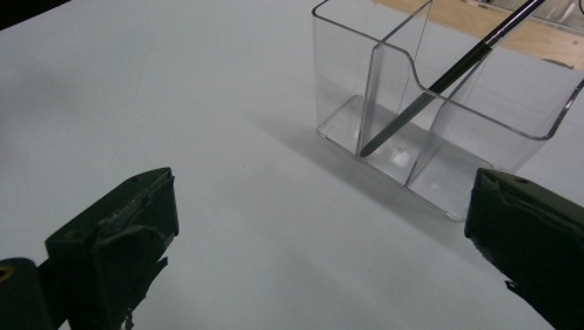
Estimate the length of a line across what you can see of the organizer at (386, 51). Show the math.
Physical size: about 12.3 cm
Opposite edges: (314, 50), (533, 153)
Apparent size = sqrt((533 - 314)^2 + (153 - 50)^2) = 242 px
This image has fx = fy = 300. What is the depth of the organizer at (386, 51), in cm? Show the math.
Depth = focal length * physical size / apparent size = 300 * 12.3 / 242 = 15.2 cm
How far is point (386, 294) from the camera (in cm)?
17.4
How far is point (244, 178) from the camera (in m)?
0.228
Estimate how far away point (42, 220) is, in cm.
22.1
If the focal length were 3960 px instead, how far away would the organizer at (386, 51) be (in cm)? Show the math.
Depth = focal length * physical size / apparent size = 3960 * 12.3 / 242 = 201.3 cm
